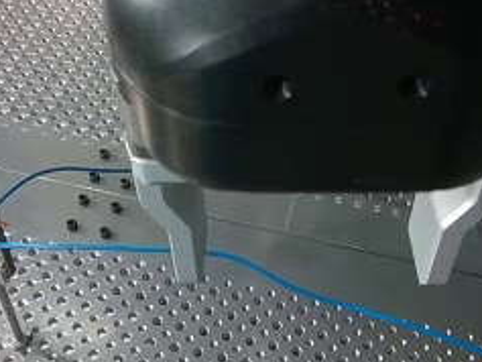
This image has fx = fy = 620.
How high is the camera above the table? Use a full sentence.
The lens's height over the table is 47.0 cm.

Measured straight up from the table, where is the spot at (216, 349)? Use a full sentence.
Relative to the table, the height of the spot at (216, 349) is 0.0 cm.

